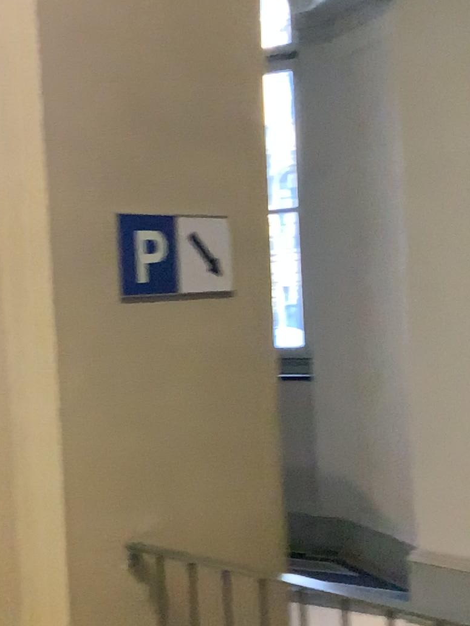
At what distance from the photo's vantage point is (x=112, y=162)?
95.5 inches

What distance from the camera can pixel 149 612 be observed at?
2.48 m

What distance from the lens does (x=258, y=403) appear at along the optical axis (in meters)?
2.83

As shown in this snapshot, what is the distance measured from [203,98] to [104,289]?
0.65 metres

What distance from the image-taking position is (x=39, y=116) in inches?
88.7

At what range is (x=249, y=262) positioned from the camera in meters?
2.82

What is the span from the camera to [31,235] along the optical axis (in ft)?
7.40

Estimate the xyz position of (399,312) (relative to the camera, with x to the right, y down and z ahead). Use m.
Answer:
(0.80, 0.00, 4.74)

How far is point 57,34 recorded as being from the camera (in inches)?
90.1

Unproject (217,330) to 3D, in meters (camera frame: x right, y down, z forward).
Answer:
(-0.05, 0.05, 2.73)

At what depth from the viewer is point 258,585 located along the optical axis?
2.83 metres

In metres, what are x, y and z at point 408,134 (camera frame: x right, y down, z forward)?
(0.83, -0.85, 4.67)

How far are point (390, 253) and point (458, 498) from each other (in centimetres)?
124

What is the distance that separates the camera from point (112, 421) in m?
2.42

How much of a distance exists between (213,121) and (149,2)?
0.37m
